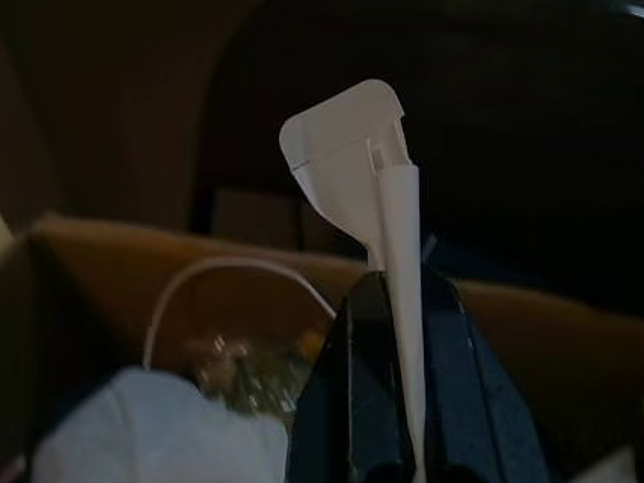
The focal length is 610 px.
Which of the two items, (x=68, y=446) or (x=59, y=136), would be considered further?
(x=59, y=136)

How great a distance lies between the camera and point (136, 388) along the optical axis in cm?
27.1

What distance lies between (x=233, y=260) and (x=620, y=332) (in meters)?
0.24

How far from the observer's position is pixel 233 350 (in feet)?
1.48

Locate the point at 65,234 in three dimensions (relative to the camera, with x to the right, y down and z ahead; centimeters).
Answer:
(-18.3, -0.5, 44.9)

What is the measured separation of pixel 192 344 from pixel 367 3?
276 mm

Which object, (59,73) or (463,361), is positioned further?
(59,73)

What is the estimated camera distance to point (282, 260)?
16.07 inches

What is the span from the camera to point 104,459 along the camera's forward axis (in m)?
0.24

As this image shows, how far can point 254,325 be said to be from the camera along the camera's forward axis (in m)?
0.45

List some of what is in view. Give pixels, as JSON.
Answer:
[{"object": "white paper scrap", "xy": [353, 153]}]

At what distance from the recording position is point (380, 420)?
0.07 meters

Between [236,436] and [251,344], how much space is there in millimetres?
209

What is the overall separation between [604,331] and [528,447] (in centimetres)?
32.7

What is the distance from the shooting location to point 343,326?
3.23 inches

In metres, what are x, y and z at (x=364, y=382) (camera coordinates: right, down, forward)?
(0.005, 0.016, 0.073)

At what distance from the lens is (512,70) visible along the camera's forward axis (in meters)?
0.37

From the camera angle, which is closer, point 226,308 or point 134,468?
point 134,468
